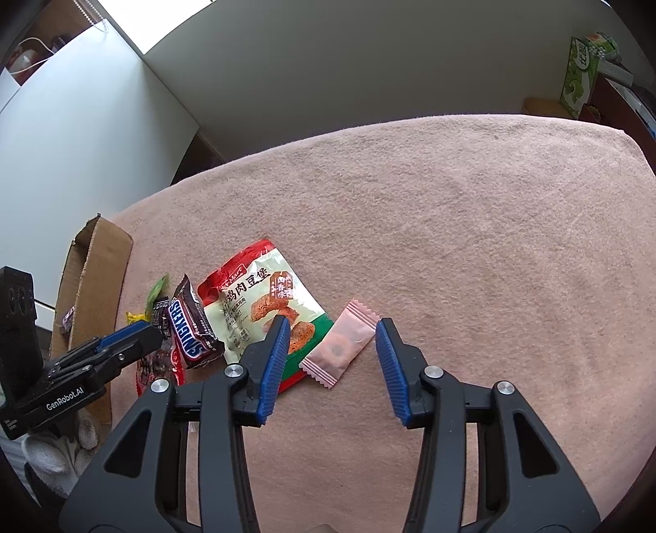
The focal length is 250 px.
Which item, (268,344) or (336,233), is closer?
(268,344)

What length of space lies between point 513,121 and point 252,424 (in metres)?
0.261

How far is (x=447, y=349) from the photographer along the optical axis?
11.6 cm

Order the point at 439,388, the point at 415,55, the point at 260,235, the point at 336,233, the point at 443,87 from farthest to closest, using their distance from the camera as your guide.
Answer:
1. the point at 443,87
2. the point at 415,55
3. the point at 260,235
4. the point at 336,233
5. the point at 439,388

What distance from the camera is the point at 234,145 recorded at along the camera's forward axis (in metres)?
0.707

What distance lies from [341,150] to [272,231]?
85mm

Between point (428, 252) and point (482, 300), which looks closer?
point (482, 300)

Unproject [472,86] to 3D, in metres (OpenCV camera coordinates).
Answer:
(0.363, -0.440, 0.453)

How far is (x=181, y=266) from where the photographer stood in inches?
8.04

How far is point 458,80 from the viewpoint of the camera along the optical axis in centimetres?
44.6

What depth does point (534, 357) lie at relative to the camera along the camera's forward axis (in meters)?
0.095

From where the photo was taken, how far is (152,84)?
41.9cm

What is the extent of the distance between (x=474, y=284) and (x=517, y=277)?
0.028 m

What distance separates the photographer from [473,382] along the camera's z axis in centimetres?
10.4

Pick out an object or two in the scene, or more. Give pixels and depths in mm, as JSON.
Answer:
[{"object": "pink wrapped candy", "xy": [340, 344], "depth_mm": 129}]

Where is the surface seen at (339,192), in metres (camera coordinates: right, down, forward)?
(0.007, -0.048, 0.175)

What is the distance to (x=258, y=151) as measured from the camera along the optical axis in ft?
2.412

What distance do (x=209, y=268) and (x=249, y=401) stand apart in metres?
0.145
